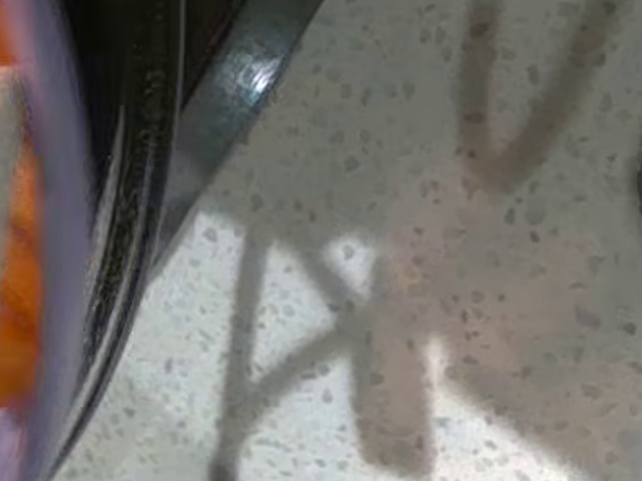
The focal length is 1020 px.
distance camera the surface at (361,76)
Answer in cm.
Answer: 20
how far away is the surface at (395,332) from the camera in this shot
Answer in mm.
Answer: 207
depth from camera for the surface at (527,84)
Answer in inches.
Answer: 7
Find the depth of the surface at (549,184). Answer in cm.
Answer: 18
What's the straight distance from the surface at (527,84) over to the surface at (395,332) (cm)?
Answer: 6
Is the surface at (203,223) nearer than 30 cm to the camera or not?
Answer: Yes
